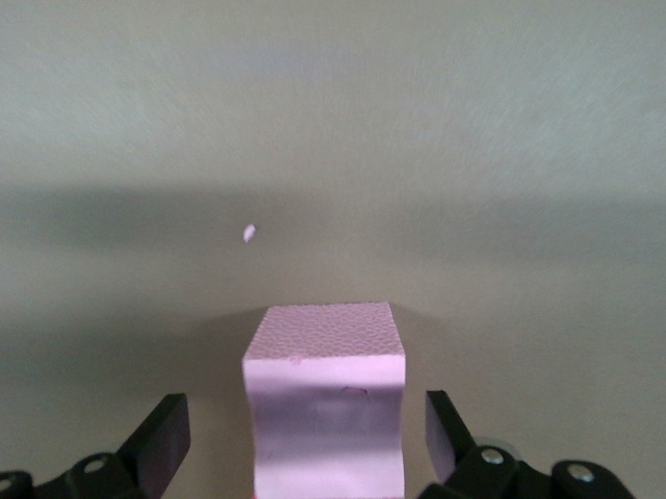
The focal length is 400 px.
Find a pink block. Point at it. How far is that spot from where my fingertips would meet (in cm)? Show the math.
Where the fingertips would meet: pixel (309, 397), depth ~ 16.4 cm
Pink block: pixel (323, 364), depth ~ 13.8 cm
Forward = object depth - fingertip depth = 13.8 - 16.4 = -2.6 cm
Right of the fingertips ~ 0.7 cm
Down from the fingertips ~ -2.1 cm
Distance = sqrt(forward**2 + right**2 + down**2) = sqrt((-2.6)**2 + 0.7**2 + (-2.1)**2) = 3.4 cm
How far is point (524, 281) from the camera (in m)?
0.195
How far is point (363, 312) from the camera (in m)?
0.186
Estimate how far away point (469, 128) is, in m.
0.181
